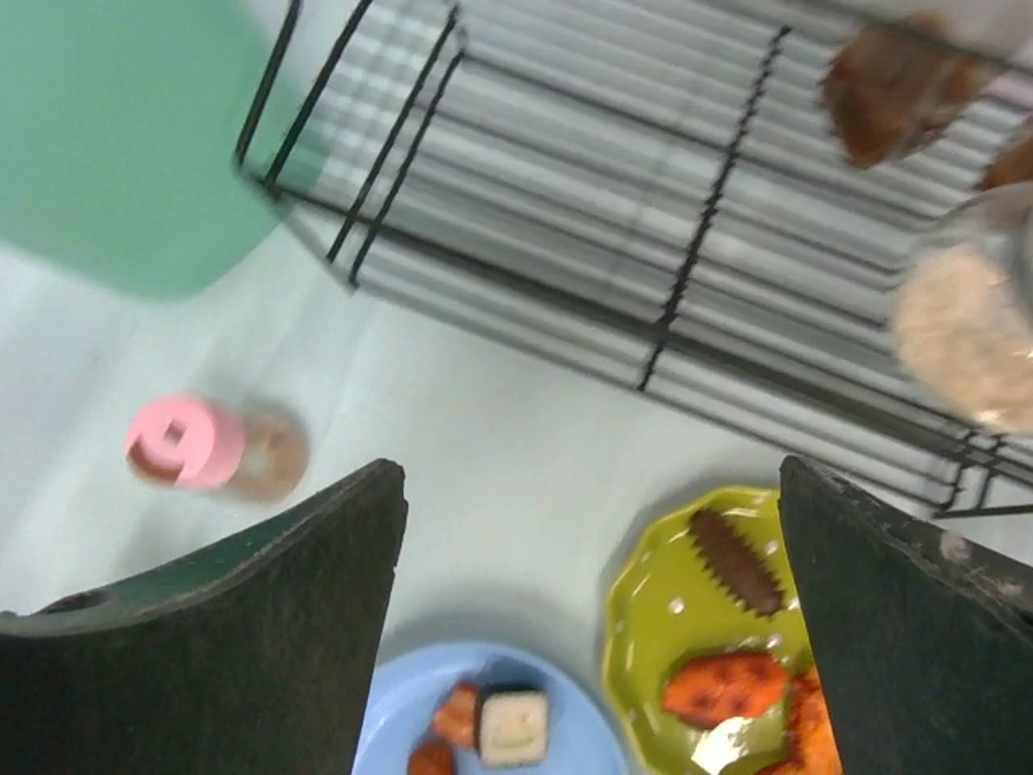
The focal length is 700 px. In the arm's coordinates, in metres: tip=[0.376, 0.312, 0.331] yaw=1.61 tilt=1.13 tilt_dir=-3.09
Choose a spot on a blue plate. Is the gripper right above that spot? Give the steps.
Blue plate: pixel (414, 682)
Spot straight below the gripper: (602, 534)
Offset right in the picture ≈ -0.116 m
Offset up in the picture ≈ -0.091 m
Picture right, in the arm's axes = (cos(yaw), sin(yaw)) = (cos(1.61), sin(1.61)) = (-0.039, 0.999)
Picture up, in the arm's axes = (-sin(yaw), cos(yaw)) = (-0.999, -0.039)
Move = offset right × picture right + offset up × picture up = -0.116 × (-0.039, 0.999) + (-0.091) × (-0.999, -0.039) = (0.095, -0.112) m
Goal = tip + move = (0.376, 0.312) + (0.095, -0.112) = (0.471, 0.200) m
Distance to move = √(0.095² + (-0.112)²) = 0.147 m
Lined up (within 0.02 m)? 0.147 ≥ 0.02, so no
